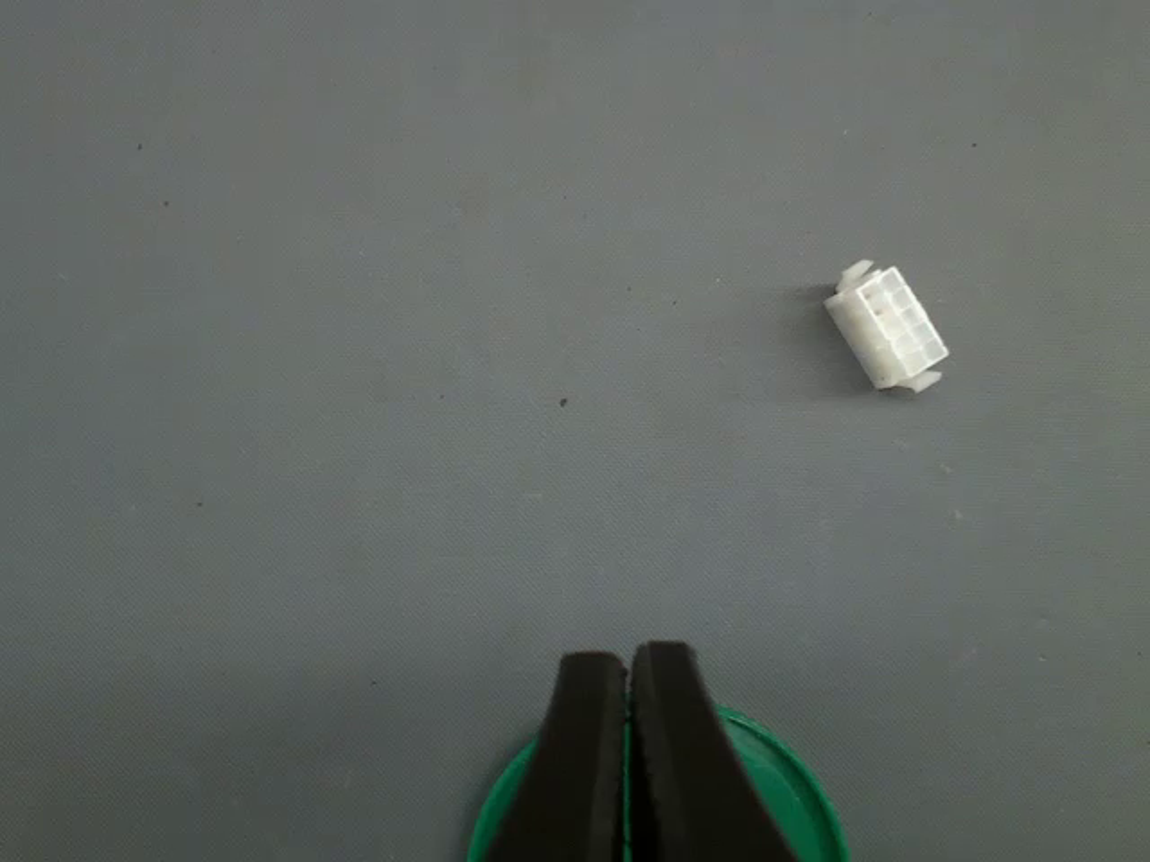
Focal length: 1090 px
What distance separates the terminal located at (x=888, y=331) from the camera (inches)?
9.3 in
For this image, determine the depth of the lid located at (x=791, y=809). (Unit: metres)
0.254 m
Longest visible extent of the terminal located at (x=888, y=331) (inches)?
1.3 in
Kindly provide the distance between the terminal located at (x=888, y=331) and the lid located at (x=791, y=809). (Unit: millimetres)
112 mm
